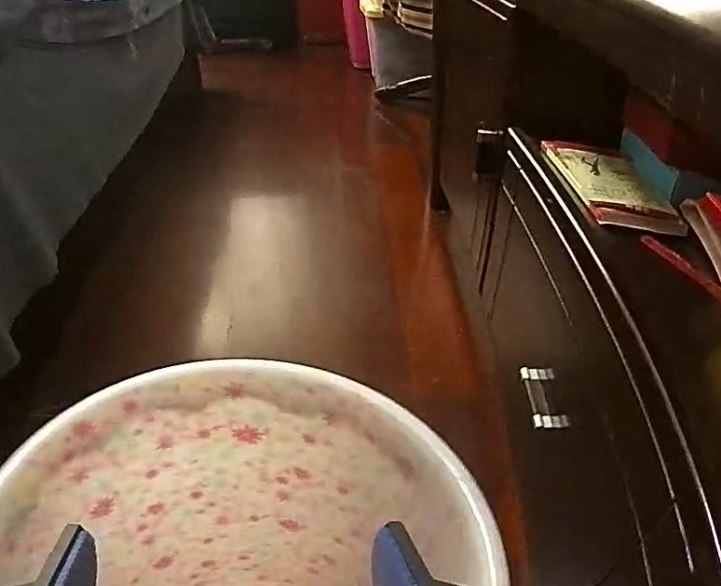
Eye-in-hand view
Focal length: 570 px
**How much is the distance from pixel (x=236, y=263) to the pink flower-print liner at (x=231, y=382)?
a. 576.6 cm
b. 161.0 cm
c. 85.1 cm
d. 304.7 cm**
c

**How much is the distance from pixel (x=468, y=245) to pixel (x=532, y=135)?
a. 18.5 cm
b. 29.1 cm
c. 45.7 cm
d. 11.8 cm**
b

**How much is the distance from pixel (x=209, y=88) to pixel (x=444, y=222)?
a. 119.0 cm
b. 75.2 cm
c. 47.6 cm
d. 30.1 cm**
a

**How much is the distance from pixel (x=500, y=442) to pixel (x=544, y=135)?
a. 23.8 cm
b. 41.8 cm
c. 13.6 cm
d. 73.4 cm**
b

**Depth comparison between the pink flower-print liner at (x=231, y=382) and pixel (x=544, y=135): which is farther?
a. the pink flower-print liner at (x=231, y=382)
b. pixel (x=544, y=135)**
b

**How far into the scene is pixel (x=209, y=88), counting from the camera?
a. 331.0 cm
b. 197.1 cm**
b

